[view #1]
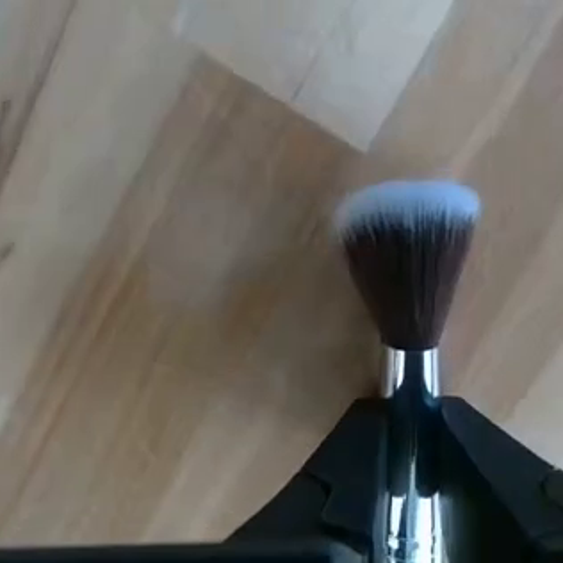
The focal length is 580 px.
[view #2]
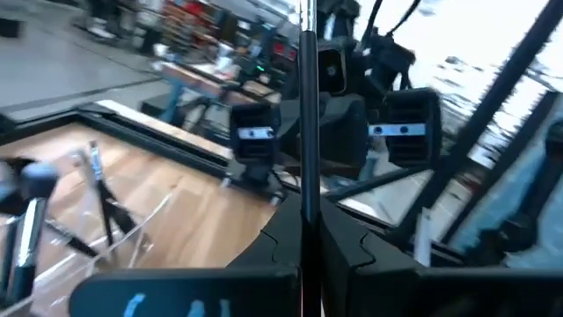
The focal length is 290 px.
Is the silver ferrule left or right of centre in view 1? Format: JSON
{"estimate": "right"}
